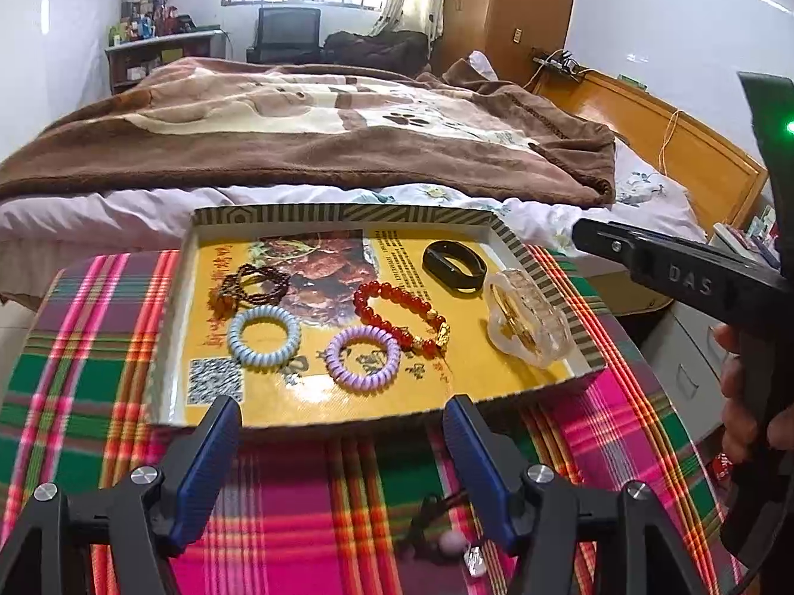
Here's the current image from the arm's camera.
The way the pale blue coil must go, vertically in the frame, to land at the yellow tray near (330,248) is up.
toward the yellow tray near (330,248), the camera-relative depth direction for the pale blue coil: farther
